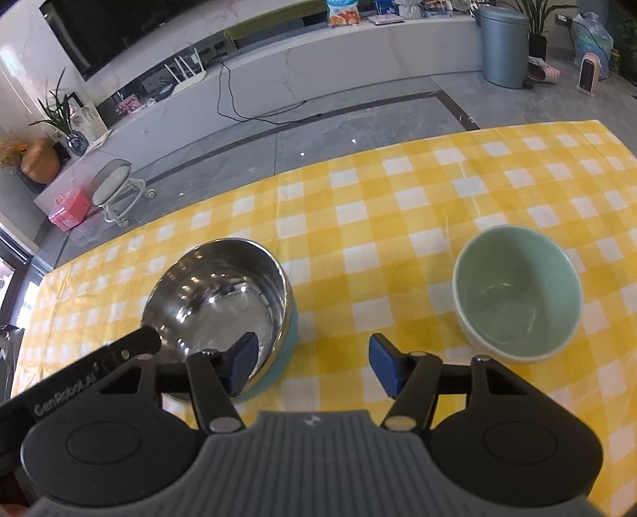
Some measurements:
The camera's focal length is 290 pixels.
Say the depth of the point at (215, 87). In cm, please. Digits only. 113.5
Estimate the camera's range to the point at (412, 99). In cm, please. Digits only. 104.9
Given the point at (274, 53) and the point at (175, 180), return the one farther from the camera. point at (175, 180)
